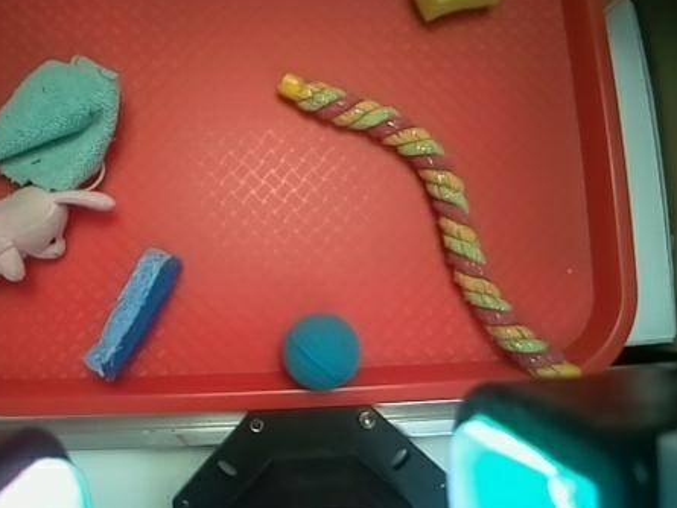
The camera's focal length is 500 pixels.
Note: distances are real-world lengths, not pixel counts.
est. distance the point at (181, 8) to the point at (183, 406) ... 235 mm
the point at (70, 95) depth (from camera) ... 263 mm
the point at (219, 168) range from camera ... 290 mm
the point at (181, 8) observed depth ... 296 mm
the point at (183, 406) distance to camera ... 260 mm
estimated 3D distance, the point at (70, 95) to the point at (566, 19) ... 308 mm
